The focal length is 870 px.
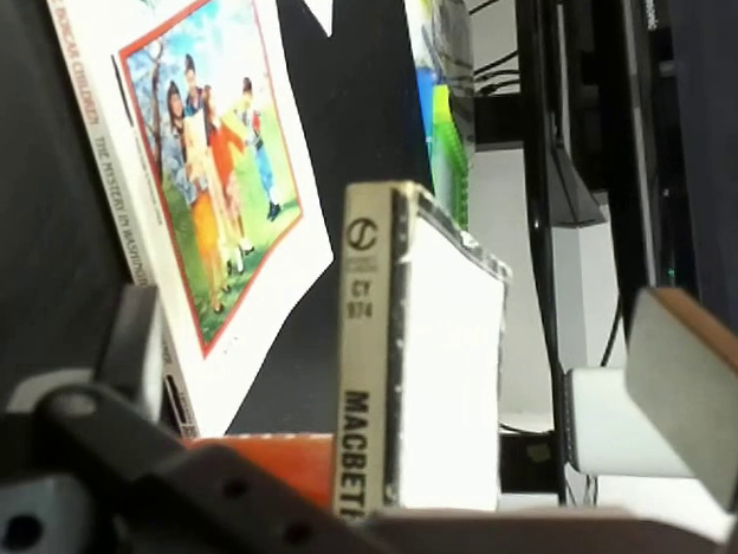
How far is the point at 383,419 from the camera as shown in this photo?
16.1cm

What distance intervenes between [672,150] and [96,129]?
0.982m

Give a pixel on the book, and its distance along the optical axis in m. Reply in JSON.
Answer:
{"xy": [360, 353], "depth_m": 0.161}

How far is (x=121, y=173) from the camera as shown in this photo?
0.244 m

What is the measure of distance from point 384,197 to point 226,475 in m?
0.080

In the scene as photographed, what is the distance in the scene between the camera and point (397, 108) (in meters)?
0.643

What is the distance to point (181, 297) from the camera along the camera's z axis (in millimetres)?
275

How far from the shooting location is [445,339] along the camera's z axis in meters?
0.190

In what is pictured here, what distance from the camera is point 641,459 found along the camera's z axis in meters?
0.844

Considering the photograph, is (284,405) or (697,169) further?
(697,169)

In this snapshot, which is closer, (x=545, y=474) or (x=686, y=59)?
(x=545, y=474)

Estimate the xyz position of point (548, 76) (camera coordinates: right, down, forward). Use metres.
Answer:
(0.204, -0.235, 1.044)

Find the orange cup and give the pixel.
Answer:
(284, 461)

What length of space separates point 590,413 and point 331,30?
1.681 feet

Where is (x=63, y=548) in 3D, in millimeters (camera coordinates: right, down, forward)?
(-41, 36, 113)

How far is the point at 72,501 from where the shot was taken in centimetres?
11.1

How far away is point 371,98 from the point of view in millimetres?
574

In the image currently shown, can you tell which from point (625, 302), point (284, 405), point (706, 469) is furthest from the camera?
point (625, 302)

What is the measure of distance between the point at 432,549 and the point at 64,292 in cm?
16.6
